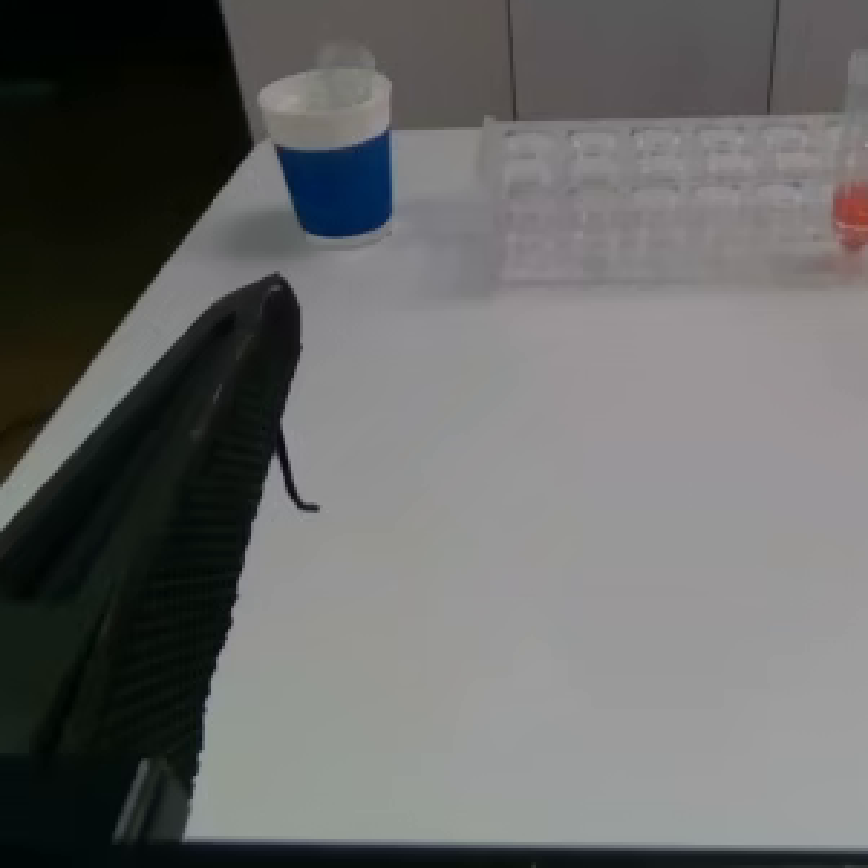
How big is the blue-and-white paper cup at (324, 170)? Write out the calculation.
Actual span ~ 10.6 cm
Endpoints: (324, 70), (324, 243)
Span in pixels = 243 - 70 = 173 px
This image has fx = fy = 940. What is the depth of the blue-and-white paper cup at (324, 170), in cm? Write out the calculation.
Depth = focal length * actual span / span in pixels = 940 * 10.6 / 173 = 57.6 cm
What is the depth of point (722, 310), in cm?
50.3
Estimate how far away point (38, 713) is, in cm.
6.4
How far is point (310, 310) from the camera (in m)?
0.52
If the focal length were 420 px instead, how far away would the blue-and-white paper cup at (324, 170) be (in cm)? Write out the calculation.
Depth = focal length * actual span / span in pixels = 420 * 10.6 / 173 = 25.7 cm
